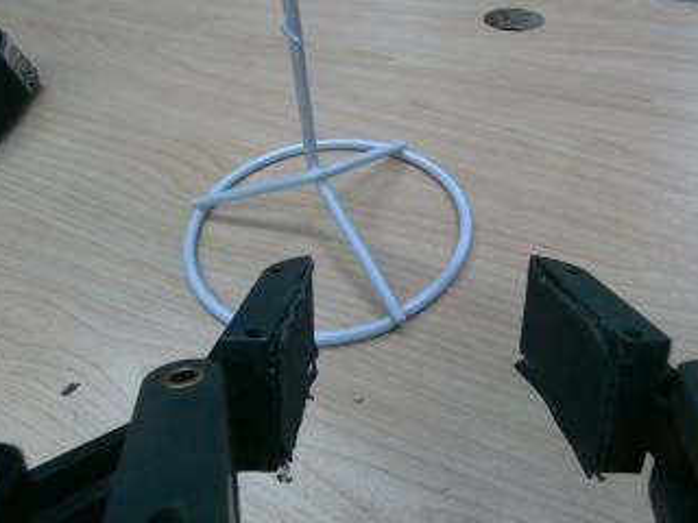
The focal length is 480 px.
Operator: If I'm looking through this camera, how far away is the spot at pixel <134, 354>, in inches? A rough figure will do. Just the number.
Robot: 8
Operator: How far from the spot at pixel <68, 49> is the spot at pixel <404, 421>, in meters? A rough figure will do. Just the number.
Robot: 0.42
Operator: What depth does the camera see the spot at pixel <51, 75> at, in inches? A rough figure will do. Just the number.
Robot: 15
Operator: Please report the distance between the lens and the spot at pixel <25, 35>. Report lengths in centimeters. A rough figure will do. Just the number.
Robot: 43
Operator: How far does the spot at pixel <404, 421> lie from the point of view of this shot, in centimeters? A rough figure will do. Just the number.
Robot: 16
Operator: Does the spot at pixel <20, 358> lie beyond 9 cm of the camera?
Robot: Yep.
